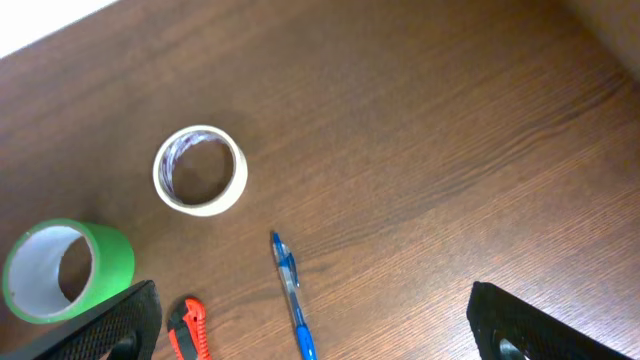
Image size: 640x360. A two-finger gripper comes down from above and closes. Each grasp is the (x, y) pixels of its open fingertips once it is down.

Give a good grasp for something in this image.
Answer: [[172, 218], [190, 193]]

